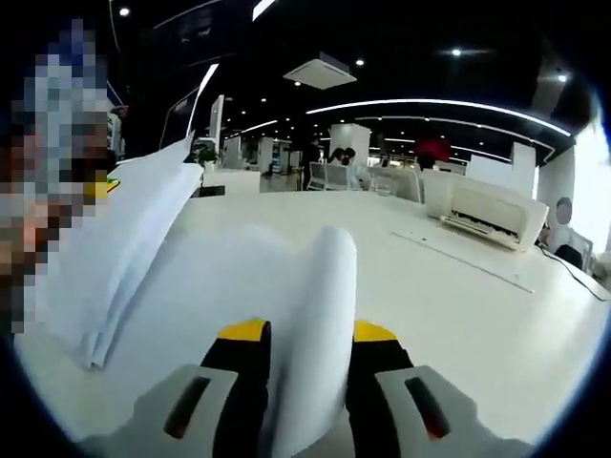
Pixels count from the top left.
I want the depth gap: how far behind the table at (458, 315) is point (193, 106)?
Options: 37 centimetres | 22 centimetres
37 centimetres
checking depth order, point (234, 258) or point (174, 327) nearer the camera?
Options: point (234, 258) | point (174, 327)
point (174, 327)
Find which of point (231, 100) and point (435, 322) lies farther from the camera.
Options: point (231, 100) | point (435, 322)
point (231, 100)
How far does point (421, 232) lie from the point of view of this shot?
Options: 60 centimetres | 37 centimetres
37 centimetres
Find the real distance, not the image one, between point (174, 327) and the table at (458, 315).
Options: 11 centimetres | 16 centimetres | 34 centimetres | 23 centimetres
23 centimetres
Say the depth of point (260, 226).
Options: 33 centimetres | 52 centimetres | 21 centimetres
33 centimetres
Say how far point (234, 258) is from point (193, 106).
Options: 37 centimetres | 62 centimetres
62 centimetres
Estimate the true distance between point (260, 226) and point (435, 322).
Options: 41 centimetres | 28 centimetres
28 centimetres
